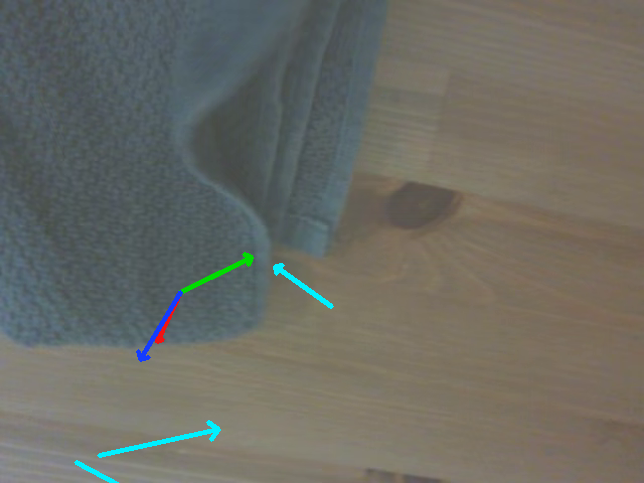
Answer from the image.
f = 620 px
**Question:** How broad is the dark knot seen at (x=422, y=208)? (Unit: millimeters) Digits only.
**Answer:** 26

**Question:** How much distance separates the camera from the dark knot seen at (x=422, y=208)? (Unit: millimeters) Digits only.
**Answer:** 255

